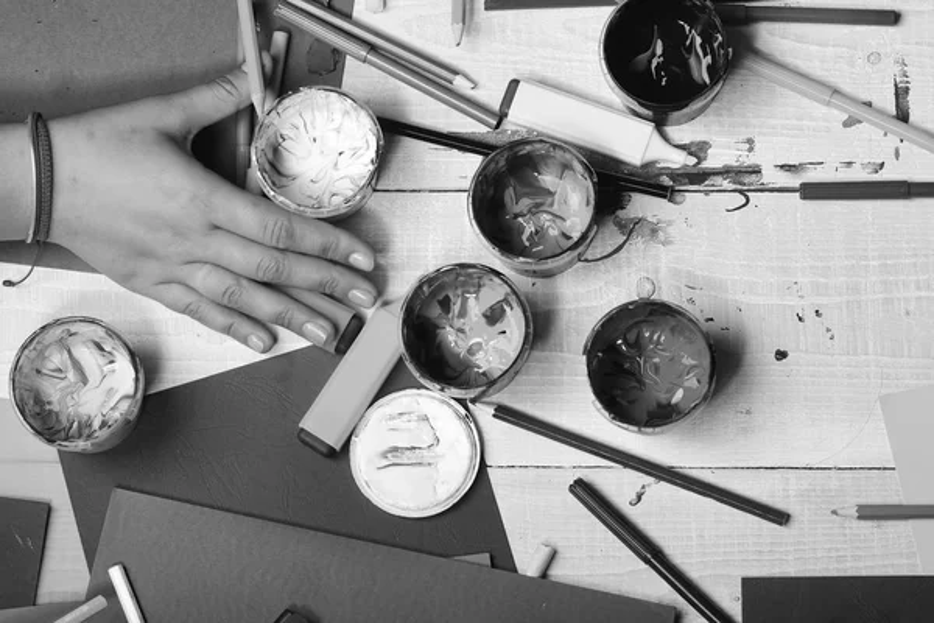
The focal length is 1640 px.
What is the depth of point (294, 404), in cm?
81.6
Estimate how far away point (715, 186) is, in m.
0.810
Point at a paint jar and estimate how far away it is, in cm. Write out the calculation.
Pixel: (534, 206)
Endpoints: (520, 140), (548, 276)
Size in pixels = √((548 - 520)² + (276 - 140)²) = 139 px
True size ≈ 6.7 cm
Distance from the camera = focal length · true size / size in pixels = 1640 · 6.7 / 139 = 79.1 cm
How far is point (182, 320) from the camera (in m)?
0.821
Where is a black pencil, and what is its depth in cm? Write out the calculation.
Pixel: (635, 461)
Endpoints: (470, 405), (788, 517)
Size in pixels = √((788 - 470)² + (517 - 405)²) = 337 px
True size ≈ 16.4 cm
Distance from the camera = focal length · true size / size in pixels = 1640 · 16.4 / 337 = 79.8 cm
